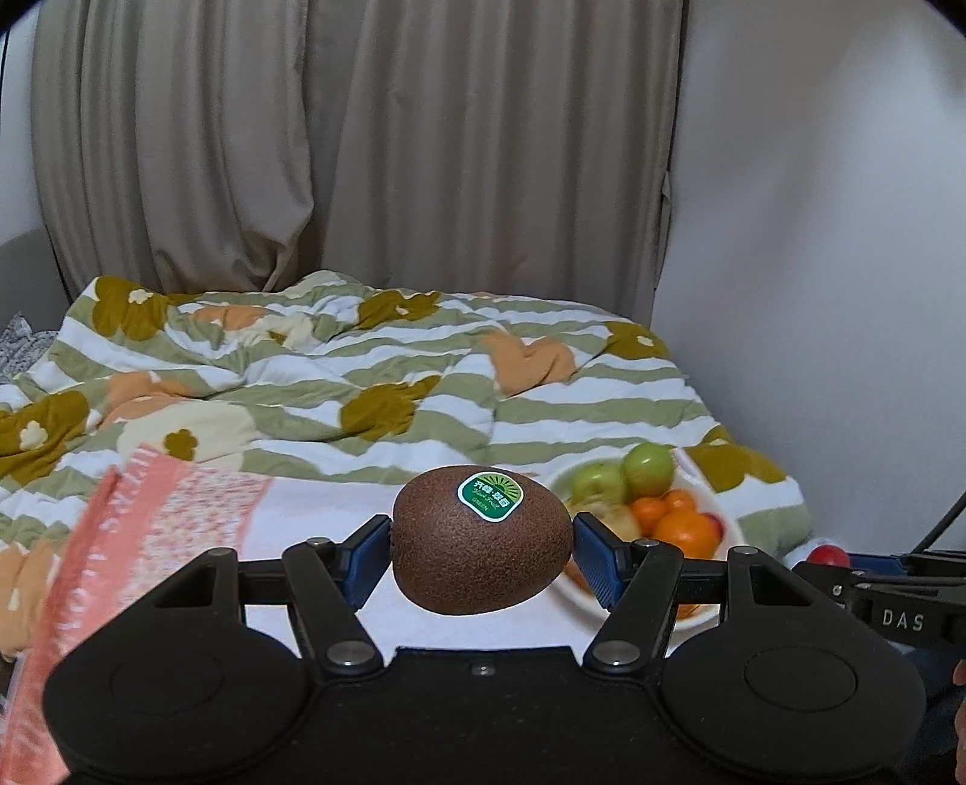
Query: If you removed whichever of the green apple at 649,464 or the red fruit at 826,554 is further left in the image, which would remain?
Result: the red fruit
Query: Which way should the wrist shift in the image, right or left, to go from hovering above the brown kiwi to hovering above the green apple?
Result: right
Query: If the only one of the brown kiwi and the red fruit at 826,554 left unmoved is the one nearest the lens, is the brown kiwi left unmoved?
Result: yes
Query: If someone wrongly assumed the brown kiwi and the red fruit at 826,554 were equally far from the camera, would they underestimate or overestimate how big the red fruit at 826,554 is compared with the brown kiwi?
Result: underestimate
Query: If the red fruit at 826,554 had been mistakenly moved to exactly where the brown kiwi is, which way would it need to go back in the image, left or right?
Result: right
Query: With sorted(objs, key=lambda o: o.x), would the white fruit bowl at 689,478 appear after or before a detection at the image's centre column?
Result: after
